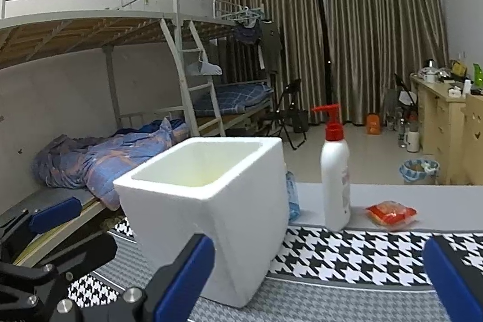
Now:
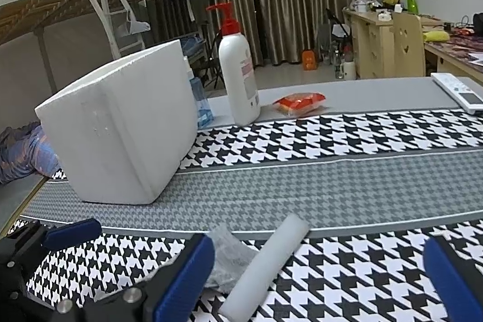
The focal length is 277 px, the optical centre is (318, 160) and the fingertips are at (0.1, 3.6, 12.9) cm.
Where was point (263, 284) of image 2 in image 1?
out of view
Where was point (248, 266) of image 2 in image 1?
out of view
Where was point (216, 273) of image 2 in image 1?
out of view
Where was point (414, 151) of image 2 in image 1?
out of view
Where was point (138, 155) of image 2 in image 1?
[237, 266]
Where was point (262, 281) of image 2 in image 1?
out of view
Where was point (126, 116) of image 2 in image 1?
[230, 228]
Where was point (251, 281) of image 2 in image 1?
out of view
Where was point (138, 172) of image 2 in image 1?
[234, 281]
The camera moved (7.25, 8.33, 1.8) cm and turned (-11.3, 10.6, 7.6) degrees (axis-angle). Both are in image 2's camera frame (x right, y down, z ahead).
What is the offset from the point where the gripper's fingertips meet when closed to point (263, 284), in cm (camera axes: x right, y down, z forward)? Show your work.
Same point in image 1: out of view, so can't triangulate
Depth: about 18.6 cm
Right of the camera: about -4.0 cm
Down from the camera: about 9.1 cm
From the fingertips = (right, down, depth) - fingertips = (-4.0, 9.1, 18.6) - (0.1, 3.6, 12.9) = (-4.1, 5.5, 5.7) cm
Between the fingers? no
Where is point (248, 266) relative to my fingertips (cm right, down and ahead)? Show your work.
Same point in image 1: out of view, so can't triangulate
Depth: about 19.5 cm
Right of the camera: about -5.3 cm
Down from the camera: about 8.1 cm
From the fingertips = (right, down, depth) - fingertips = (-5.3, 8.1, 19.5) - (0.1, 3.6, 12.9) = (-5.4, 4.5, 6.6) cm
Between the fingers? no
